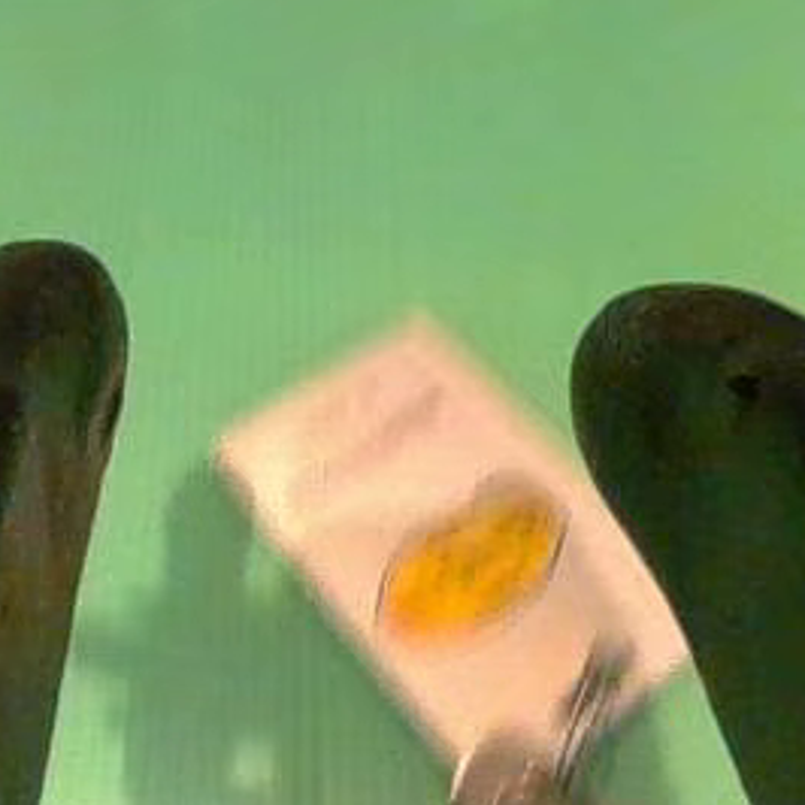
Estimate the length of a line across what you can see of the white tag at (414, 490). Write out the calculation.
Actual span ≈ 6.9 cm
Edges: (324, 376), (571, 686)
Span in pixels = sqrt((571 - 324)^2 + (686 - 376)^2) = 396 px
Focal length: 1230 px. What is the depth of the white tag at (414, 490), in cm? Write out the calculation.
Depth = focal length * actual span / span in pixels = 1230 * 6.9 / 396 = 21.4 cm
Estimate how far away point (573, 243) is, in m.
0.257
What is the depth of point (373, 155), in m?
0.278
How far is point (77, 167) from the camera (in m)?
0.281
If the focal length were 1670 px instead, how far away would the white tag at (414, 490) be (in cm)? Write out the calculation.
Depth = focal length * actual span / span in pixels = 1670 * 6.9 / 396 = 29.1 cm
